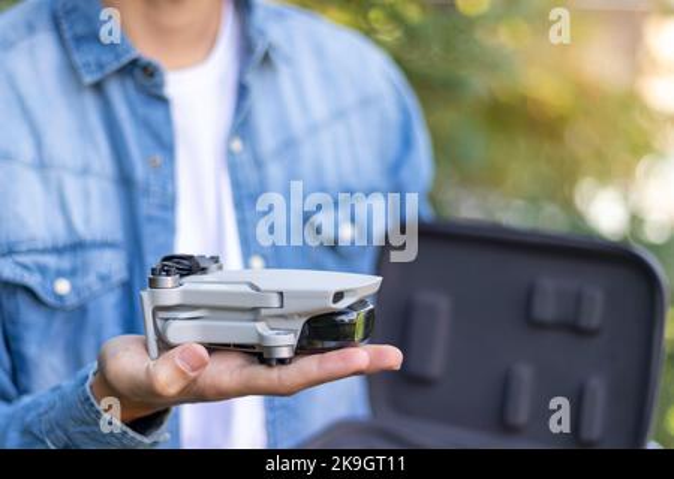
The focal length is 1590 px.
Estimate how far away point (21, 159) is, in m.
1.138
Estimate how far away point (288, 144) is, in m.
1.272
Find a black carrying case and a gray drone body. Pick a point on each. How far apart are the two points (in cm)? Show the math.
Black carrying case: at (515, 343), depth ≈ 121.4 cm
Gray drone body: at (255, 309), depth ≈ 88.8 cm
Gap in the image plane ≈ 18.7 cm
Depth gap = 121.4 - 88.8 = 32.6 cm
Total distance = √(gap in the image plane² + depth gap²) = √(18.7² + 32.6²) = 37.6 cm
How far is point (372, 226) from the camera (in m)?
1.307
